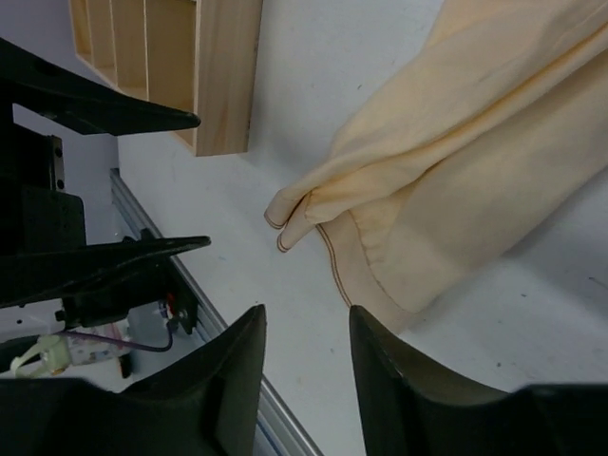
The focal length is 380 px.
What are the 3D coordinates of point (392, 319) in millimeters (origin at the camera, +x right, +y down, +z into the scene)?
(47, 49, 215)

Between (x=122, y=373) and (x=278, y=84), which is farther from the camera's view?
(x=122, y=373)

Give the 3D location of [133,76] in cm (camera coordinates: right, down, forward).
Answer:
(-21.0, -18.6, 43.6)

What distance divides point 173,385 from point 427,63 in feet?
0.55

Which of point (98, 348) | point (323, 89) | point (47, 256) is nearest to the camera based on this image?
point (47, 256)

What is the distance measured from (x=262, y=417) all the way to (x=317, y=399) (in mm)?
118

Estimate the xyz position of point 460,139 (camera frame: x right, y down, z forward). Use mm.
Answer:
(65, -41, 162)

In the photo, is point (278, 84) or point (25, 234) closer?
point (25, 234)

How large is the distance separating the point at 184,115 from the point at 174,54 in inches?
7.26

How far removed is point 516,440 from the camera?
0.03 metres

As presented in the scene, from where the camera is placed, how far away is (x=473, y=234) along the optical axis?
17.5 cm

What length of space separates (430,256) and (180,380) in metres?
0.15

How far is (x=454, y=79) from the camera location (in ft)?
0.53

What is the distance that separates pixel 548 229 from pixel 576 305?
35 millimetres

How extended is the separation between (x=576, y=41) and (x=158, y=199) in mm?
542

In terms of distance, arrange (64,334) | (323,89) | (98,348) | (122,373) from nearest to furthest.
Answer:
(323,89) < (64,334) < (98,348) < (122,373)

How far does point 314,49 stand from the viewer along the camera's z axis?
0.820ft

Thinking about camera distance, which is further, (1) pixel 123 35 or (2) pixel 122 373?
(2) pixel 122 373

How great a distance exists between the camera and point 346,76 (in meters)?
0.23

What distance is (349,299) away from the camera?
0.758ft

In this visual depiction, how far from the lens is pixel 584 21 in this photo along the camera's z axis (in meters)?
0.12

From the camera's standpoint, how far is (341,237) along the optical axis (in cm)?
24.5

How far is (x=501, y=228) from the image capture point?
0.545 ft
